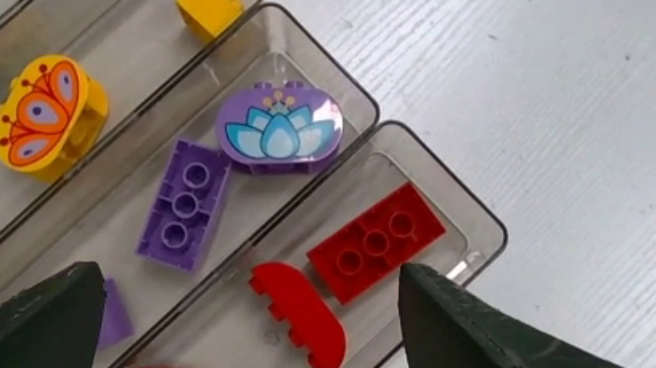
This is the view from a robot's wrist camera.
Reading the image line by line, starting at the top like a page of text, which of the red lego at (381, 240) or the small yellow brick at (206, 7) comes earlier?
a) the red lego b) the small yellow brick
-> b) the small yellow brick
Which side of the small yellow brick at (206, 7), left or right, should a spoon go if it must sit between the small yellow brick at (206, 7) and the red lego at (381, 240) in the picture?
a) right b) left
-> a) right
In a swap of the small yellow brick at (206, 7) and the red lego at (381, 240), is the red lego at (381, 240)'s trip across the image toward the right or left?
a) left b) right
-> a) left
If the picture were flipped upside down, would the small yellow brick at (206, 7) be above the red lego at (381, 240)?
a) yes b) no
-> b) no
